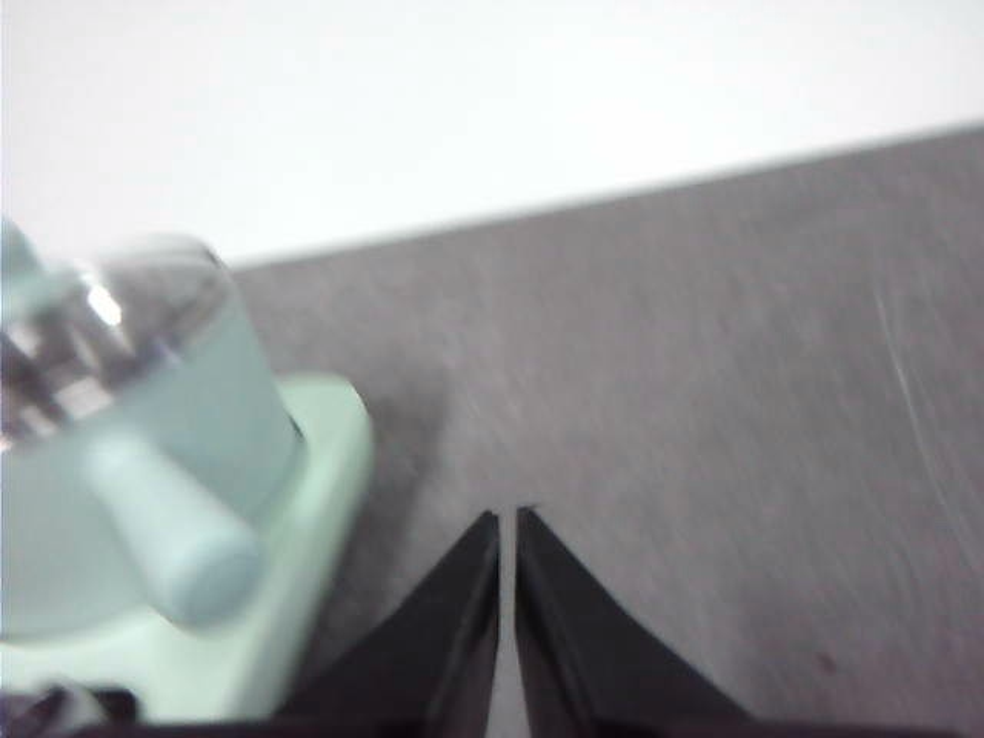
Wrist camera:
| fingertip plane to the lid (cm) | 16.8 |
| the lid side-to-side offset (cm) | left 17.0 |
